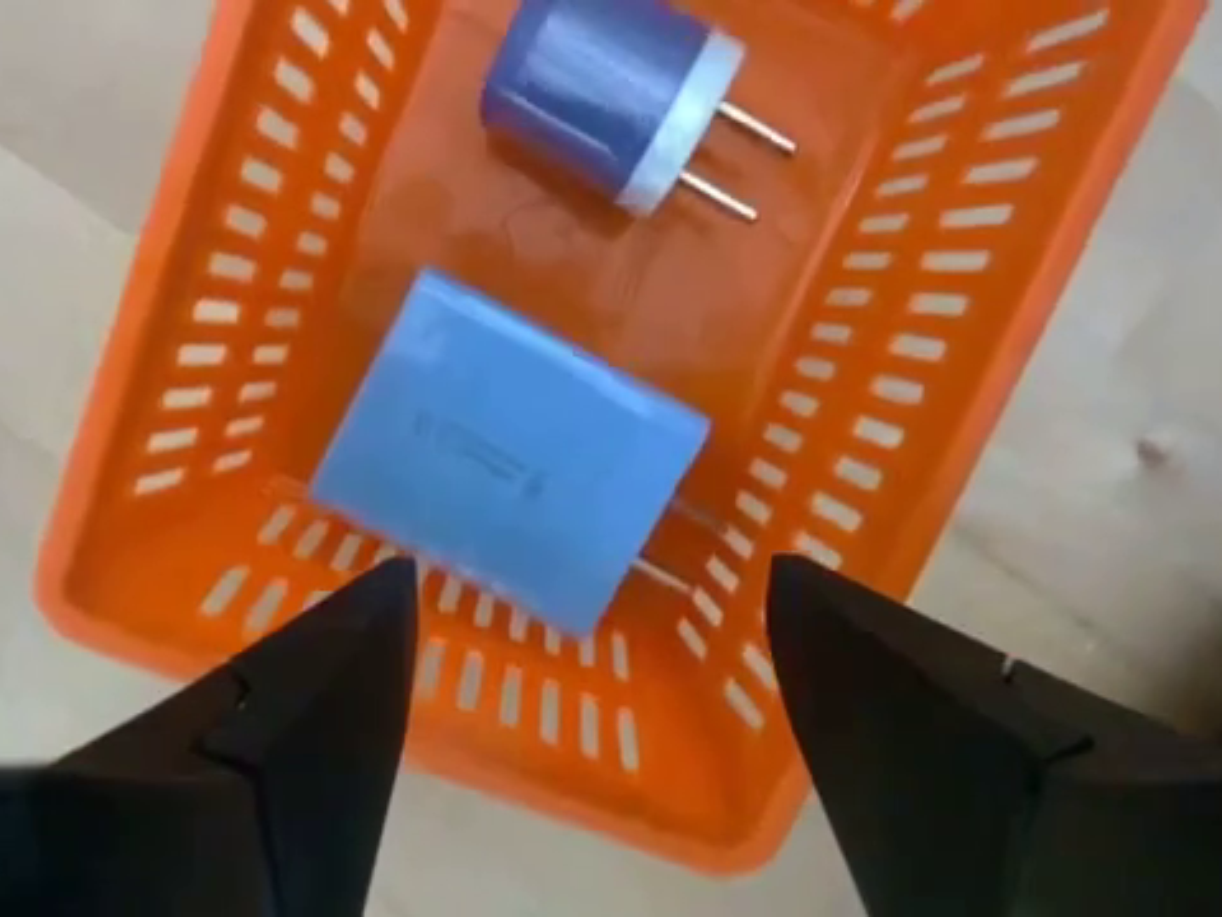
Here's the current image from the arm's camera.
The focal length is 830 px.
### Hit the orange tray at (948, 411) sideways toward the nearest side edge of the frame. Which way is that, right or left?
right

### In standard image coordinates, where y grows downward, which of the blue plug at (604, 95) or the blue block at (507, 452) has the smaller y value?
the blue plug

